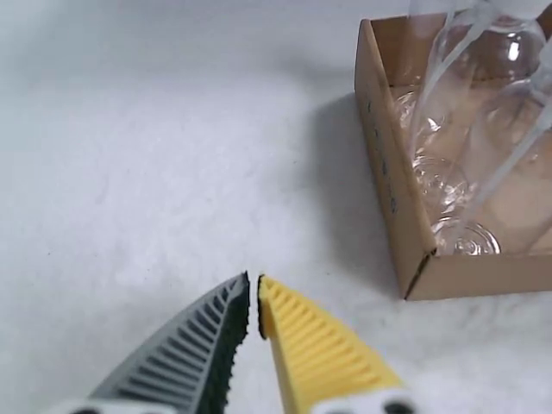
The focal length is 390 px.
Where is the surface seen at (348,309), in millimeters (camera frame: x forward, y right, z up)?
(214, 39, -55)

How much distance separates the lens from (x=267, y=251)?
232 mm

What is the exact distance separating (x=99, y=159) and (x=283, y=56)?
0.173 meters

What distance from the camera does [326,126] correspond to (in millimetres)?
287

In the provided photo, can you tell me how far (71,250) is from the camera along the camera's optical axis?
25.1 cm

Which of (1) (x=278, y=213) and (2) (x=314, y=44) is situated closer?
(1) (x=278, y=213)

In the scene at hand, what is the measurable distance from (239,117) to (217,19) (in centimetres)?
13.5

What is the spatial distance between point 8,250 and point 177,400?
231 millimetres

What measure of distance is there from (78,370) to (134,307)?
0.133 feet

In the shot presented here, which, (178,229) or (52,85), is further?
(52,85)

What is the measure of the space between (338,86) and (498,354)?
0.701 ft

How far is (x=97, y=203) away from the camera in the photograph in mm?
269

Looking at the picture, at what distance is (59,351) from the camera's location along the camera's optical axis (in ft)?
0.706

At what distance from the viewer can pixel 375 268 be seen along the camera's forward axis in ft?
0.737

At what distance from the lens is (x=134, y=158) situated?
0.288 meters

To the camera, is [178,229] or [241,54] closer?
[178,229]

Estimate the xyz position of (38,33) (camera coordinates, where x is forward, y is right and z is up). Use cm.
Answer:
(39.3, -24.1, 17.7)

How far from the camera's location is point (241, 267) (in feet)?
0.753

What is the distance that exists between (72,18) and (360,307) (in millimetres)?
403

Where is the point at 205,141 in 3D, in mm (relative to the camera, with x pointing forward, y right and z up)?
(292, -54, 50)

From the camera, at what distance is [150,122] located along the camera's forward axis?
0.308m
